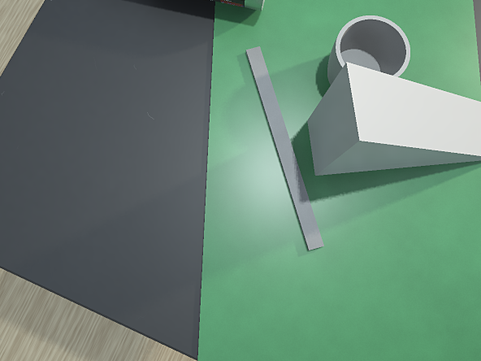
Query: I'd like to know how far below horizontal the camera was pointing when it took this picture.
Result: 80°.
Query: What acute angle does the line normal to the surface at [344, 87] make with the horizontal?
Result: 0°.
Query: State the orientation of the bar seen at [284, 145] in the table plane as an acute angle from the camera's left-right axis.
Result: 74°.
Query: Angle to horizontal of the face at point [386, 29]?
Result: 88°.
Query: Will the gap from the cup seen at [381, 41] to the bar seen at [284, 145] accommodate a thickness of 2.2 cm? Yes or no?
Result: Yes.
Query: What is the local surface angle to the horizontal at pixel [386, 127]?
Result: 35°.
